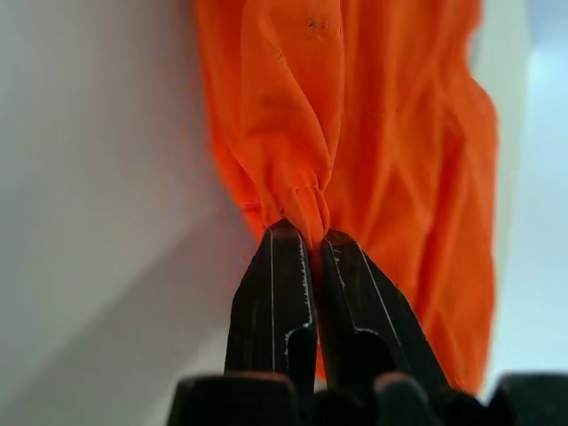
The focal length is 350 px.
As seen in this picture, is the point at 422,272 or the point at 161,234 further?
the point at 422,272

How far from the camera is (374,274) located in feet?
0.227

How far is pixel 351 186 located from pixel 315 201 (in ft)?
0.159

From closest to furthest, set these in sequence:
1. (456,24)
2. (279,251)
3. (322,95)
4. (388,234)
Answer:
1. (279,251)
2. (322,95)
3. (388,234)
4. (456,24)

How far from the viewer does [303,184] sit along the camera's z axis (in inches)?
3.52

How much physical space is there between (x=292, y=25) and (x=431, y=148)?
12.3 cm

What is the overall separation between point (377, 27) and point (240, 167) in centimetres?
9.3

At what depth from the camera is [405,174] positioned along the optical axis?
0.160 meters

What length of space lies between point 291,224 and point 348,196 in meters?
0.052

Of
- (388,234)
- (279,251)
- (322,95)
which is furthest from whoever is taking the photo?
(388,234)

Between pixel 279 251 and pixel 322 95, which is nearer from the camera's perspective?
pixel 279 251

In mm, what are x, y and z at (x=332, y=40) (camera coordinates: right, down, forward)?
(15, -49, 100)

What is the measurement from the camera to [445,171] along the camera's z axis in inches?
7.80

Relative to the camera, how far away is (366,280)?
67 mm

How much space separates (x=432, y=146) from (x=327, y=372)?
0.155m

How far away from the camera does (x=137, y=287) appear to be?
92mm

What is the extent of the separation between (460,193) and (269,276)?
17.2cm

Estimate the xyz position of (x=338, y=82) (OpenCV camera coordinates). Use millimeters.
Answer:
(17, -38, 103)

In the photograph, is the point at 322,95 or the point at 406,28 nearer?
the point at 322,95

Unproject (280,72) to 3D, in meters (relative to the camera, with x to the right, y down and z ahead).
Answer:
(0.000, -0.037, 0.092)

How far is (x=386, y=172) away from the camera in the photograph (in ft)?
0.472

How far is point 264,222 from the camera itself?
98 millimetres

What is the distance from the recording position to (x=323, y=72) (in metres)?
0.100
